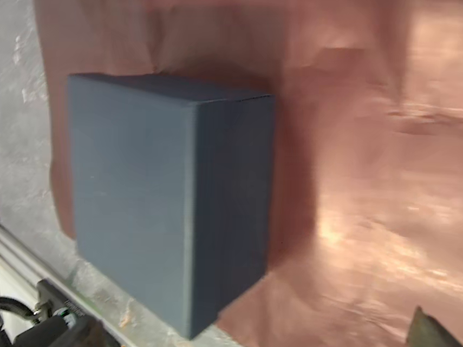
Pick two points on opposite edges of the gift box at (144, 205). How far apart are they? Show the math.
Real size ≈ 14.1 cm
Edge pixels: (74, 204), (269, 209)
Size in the image = √((269 - 74)² + (209 - 204)²) = 195 px
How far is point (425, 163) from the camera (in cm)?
18.8
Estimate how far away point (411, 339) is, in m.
0.091
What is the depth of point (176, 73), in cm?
29.4
